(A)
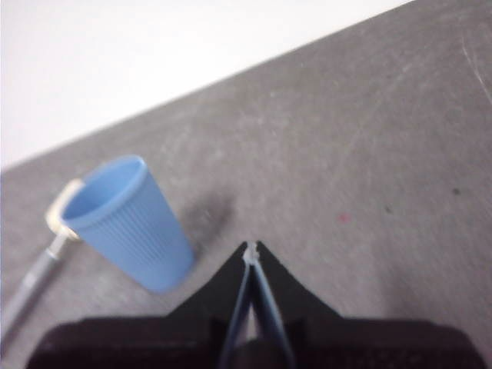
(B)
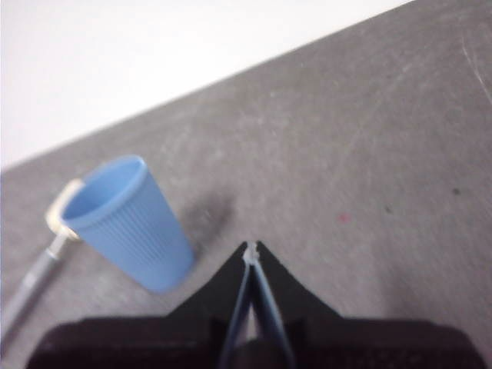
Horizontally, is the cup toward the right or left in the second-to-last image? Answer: left
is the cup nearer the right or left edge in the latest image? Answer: left
